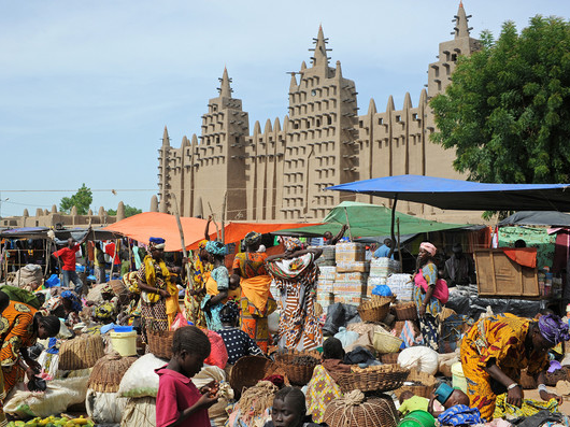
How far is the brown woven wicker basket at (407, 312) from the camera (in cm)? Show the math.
Edge pixels: (394, 311), (417, 311)
Real span ≈ 32.3 cm
Span in pixels = 417 − 394 = 23 px
Focal length ≈ 660 px
Depth = focal length × real span ÷ span in pixels = 660 × 32.3 ÷ 23 = 926.9 cm
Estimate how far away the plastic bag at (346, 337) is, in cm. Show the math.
Edge pixels: (342, 346), (358, 332)
Real span ≈ 27.0 cm
Span in pixels = √((358 − 342)² + (346 − 332)²) = 21 px
Depth = focal length × real span ÷ span in pixels = 660 × 27.0 ÷ 21 = 848.6 cm
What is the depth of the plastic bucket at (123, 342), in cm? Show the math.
Edge pixels: (110, 343), (136, 343)
Real span ≈ 26.1 cm
Span in pixels = 136 − 110 = 26 px
Depth = focal length × real span ÷ span in pixels = 660 × 26.1 ÷ 26 = 662.5 cm
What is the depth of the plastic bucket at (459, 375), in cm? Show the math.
Edge pixels: (457, 361), (459, 389)
Real span ≈ 26.4 cm
Span in pixels = √((459 − 457)² + (389 − 361)²) = 28 px
Depth = focal length × real span ÷ span in pixels = 660 × 26.4 ÷ 28 = 622.3 cm
